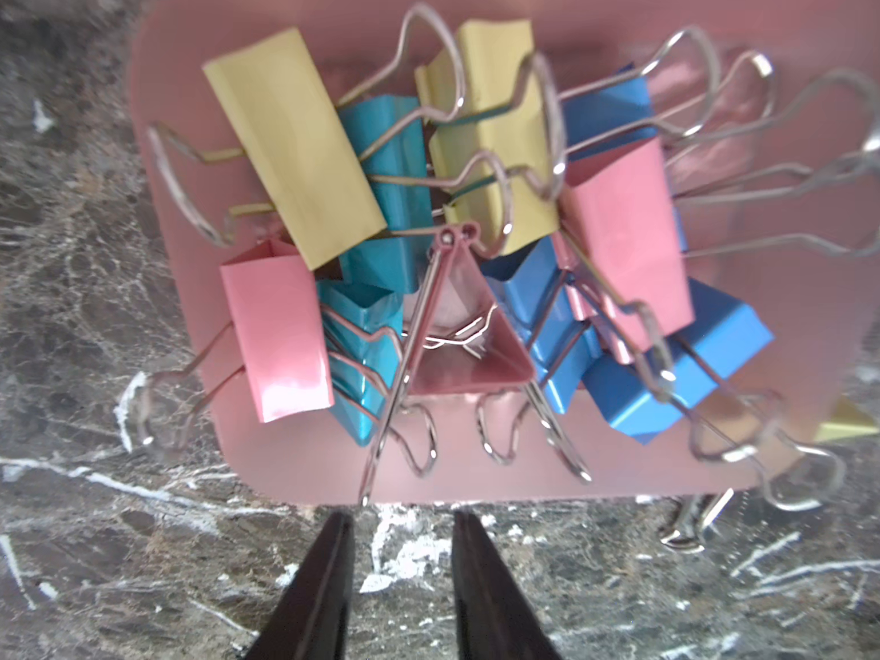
1. is the gripper right of the blue binder clip near 524,275
(Y/N)
N
2. So if I just push forward from here, do I pass within 5 centimetres of the yellow clip near 265,79? (Y/N)
N
3. how do i move the hand so it points straight at the pink clip near 265,277, left/right and up/down
In centimetres, please.
left 3.9 centimetres, up 4.8 centimetres
4. Along the gripper's axis, how far is the pink clip near 265,277 ahead of the jaws (centimetres)?
about 3.8 centimetres
5. Up or down in my own frame, to aim at the blue binder clip near 524,275?
up
